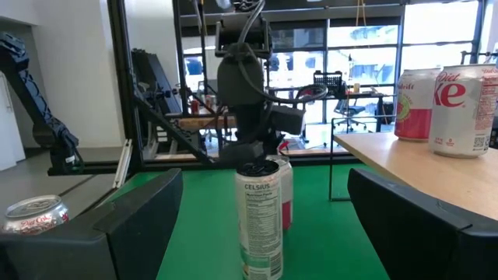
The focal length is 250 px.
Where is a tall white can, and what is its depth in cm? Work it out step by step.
Position in the image: (258, 191)
Endpoints: (239, 221), (281, 219)
Span in the image = √((281 - 239)² + (221 - 219)²) = 42 px
Physical span ≈ 4.8 cm
Depth = focal length × physical span / span in the image = 250 × 4.8 / 42 = 28.6 cm
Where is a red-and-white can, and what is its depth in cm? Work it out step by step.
Position in the image: (465, 89)
Endpoints: (459, 157), (468, 65)
Span in the image = √((468 - 459)² + (157 - 65)²) = 92 px
Physical span ≈ 12.3 cm
Depth = focal length × physical span / span in the image = 250 × 12.3 / 92 = 33.4 cm
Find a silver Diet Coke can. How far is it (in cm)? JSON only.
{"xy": [36, 214], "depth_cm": 30.6}
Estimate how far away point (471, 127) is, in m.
0.327
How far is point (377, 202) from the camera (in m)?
0.088
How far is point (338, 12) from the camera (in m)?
4.100
